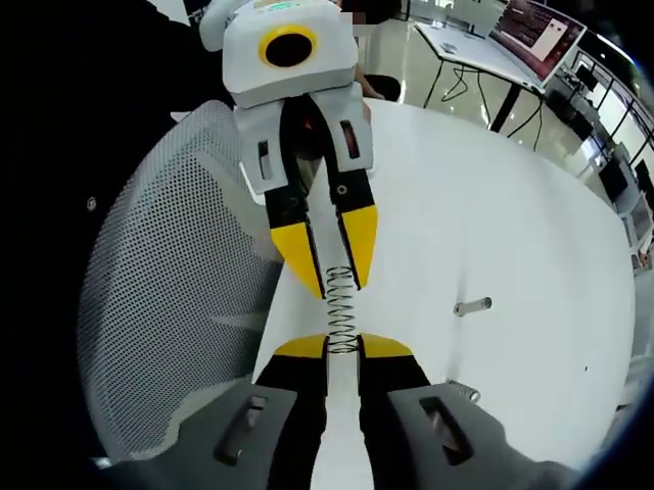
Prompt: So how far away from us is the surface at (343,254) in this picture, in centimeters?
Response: ~24.6 cm.

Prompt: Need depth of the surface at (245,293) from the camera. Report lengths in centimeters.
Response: ~22.8 cm.

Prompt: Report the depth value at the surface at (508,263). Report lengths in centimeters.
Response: ~22.7 cm.

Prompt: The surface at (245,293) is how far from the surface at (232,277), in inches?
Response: ~1.1 in.

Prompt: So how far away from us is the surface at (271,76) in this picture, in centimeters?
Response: ~8.4 cm.

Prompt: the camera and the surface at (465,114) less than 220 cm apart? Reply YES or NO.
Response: YES.

